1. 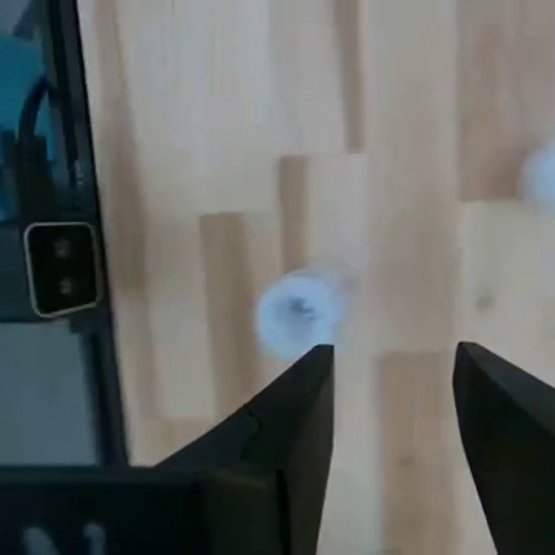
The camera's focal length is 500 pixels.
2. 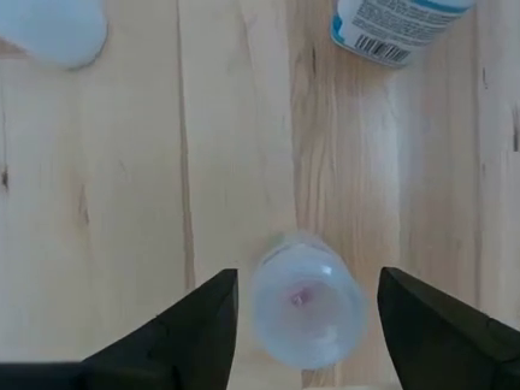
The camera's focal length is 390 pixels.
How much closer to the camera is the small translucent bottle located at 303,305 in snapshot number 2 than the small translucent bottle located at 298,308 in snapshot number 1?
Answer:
5.6 inches
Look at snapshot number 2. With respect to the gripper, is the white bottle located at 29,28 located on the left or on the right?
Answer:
left
